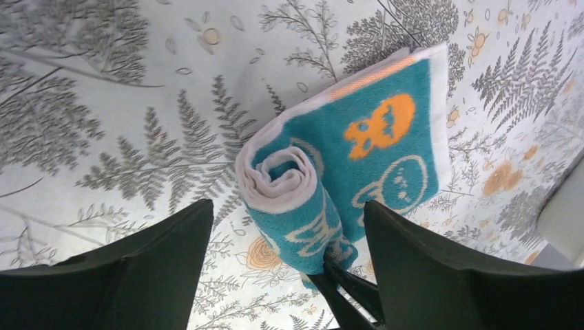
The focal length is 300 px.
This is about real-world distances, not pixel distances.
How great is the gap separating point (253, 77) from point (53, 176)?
10.9 centimetres

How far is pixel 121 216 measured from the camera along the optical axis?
16.6cm

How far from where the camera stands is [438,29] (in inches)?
7.94

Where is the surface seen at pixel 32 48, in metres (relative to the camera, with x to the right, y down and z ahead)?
(-0.103, -0.047, 0.116)

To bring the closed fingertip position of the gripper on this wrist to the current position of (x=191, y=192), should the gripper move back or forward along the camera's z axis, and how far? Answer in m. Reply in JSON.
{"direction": "forward", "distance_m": 0.029}

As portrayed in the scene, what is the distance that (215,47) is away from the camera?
0.145 m

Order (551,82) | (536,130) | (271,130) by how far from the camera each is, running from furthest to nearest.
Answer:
1. (536,130)
2. (551,82)
3. (271,130)

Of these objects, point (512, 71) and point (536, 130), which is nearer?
point (512, 71)

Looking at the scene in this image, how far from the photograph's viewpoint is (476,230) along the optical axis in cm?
40.1

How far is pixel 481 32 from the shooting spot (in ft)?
0.728

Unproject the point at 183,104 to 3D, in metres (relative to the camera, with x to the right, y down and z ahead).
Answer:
(-0.056, -0.033, 0.151)

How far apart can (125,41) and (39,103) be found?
0.045 metres

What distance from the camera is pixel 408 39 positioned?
0.195 metres

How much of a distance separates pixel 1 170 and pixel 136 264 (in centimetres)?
10.6

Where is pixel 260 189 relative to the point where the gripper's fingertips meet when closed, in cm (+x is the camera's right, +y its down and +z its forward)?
(-1.5, -0.8, 1.0)

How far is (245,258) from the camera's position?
0.226 metres

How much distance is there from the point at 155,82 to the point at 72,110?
0.124 ft

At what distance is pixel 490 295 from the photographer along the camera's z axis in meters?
0.056

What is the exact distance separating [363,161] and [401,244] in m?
0.111

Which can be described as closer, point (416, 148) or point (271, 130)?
point (271, 130)

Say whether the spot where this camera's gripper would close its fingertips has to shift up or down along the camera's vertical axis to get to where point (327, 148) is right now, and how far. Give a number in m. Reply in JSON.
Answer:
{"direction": "up", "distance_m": 0.032}

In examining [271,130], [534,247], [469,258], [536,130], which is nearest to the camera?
[469,258]

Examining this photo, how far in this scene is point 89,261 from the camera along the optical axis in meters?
0.073

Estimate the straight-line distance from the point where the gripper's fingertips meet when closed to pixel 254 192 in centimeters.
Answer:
2.2

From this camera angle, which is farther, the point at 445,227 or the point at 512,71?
the point at 445,227

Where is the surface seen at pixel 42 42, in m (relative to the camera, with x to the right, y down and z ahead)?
(-0.099, -0.050, 0.116)

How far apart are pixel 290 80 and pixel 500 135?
0.256 meters
